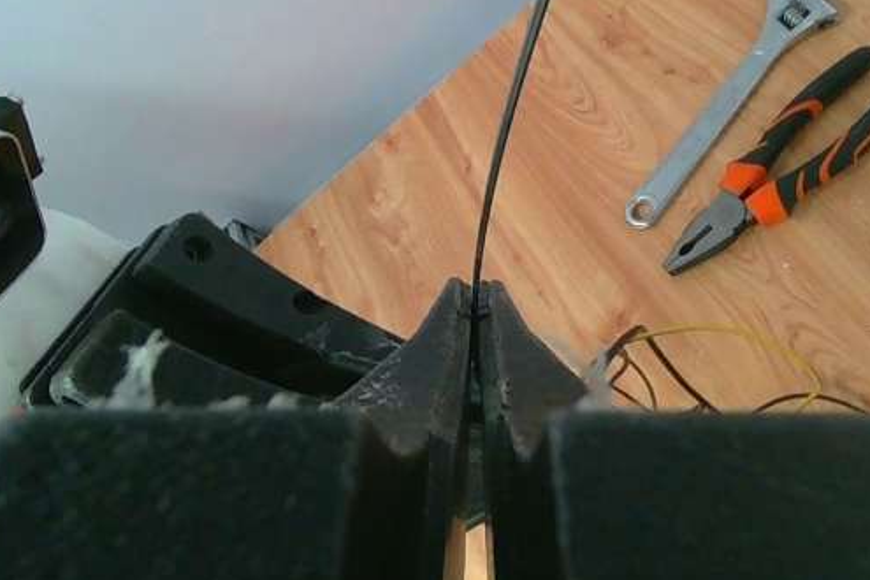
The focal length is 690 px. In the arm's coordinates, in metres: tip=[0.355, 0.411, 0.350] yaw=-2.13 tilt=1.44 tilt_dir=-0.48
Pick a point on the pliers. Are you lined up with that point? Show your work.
Pliers: at (749, 201)
Going straight down, the gripper lands at: (754, 501)
Gap right in the image ≈ 0.038 m
Gap up in the image ≈ 0.177 m
Image right, in the arm's axes = (cos(yaw), sin(yaw)) = (cos(-2.13), sin(-2.13)) = (-0.531, -0.848)
Image up, in the arm's axes = (-sin(yaw), cos(yaw)) = (0.848, -0.531)
Move = gap right × image right + gap up × image up = 0.038 × (-0.531, -0.848) + 0.177 × (0.848, -0.531) = (0.130, -0.126) m
Target = tip + move = (0.355, 0.411) + (0.130, -0.126) = (0.485, 0.285) m
Distance to move = √(0.130² + (-0.126)²) = 0.181 m
Lined up (within 0.02 m)? 0.181 ≥ 0.02, so no
